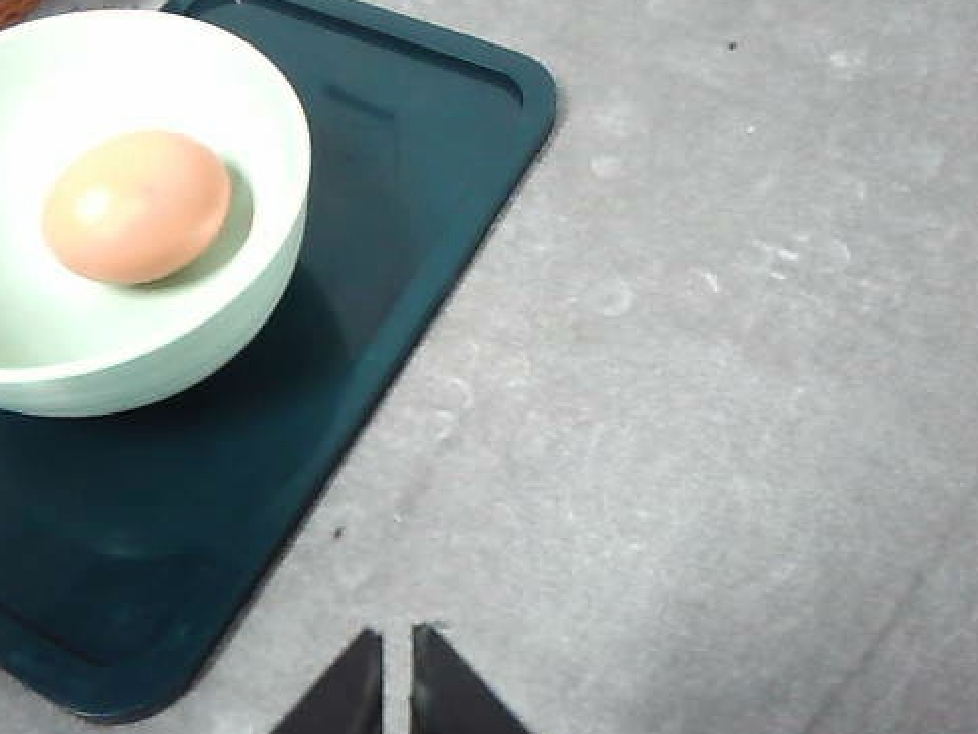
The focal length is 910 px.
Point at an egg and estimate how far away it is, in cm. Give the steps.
Location: (138, 207)
Endpoints: (45, 208), (229, 208)
Apparent span = 229 − 45 = 184 px
Physical span ≈ 5.9 cm
Distance = focal length × physical span ÷ apparent span = 910 × 5.9 ÷ 184 = 29.2 cm
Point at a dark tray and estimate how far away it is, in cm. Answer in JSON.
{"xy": [87, 553], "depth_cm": 25.9}
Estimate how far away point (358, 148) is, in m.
0.33
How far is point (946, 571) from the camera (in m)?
0.25
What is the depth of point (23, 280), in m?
0.29
